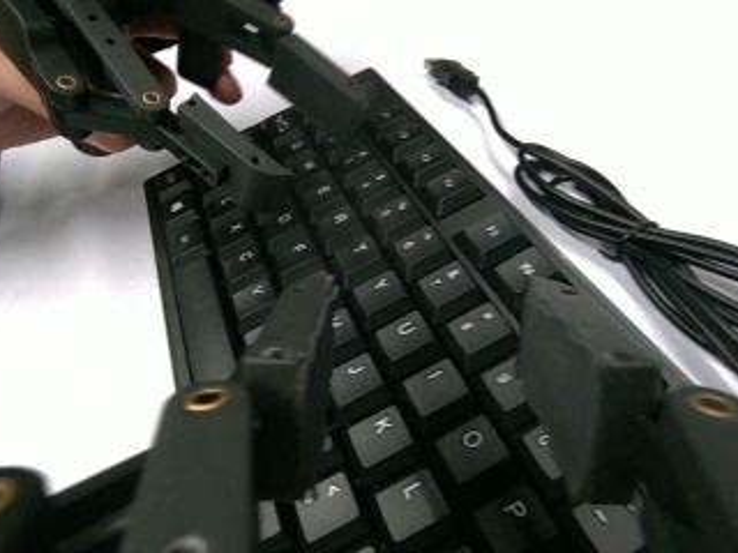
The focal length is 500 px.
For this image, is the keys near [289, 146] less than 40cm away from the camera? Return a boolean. true
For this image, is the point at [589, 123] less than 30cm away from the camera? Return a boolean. true
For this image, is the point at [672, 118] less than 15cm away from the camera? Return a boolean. false
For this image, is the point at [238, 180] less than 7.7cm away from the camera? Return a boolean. false
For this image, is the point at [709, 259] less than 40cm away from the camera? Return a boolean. true
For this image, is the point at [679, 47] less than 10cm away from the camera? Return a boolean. false
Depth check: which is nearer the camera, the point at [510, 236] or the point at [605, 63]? point at [510, 236]
